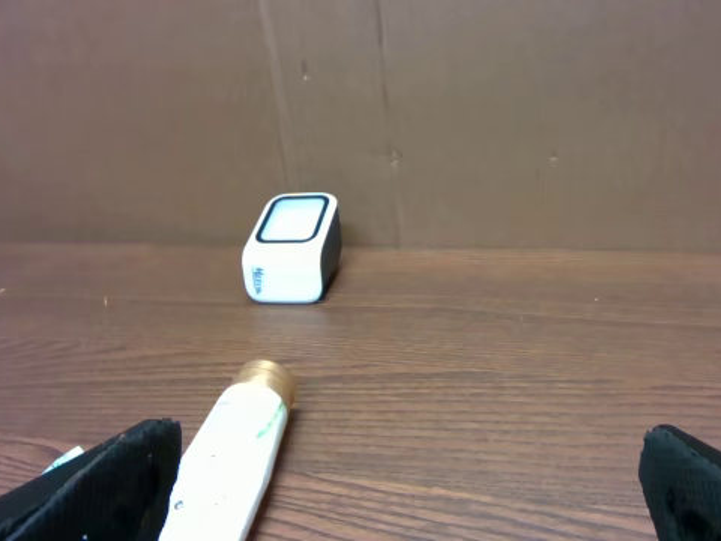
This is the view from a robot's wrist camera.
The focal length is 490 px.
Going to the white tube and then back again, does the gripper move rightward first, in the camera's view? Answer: no
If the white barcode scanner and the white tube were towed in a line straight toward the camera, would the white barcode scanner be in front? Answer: no
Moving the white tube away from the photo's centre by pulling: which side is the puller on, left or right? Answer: left
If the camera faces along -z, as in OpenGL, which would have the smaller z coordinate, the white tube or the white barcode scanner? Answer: the white barcode scanner
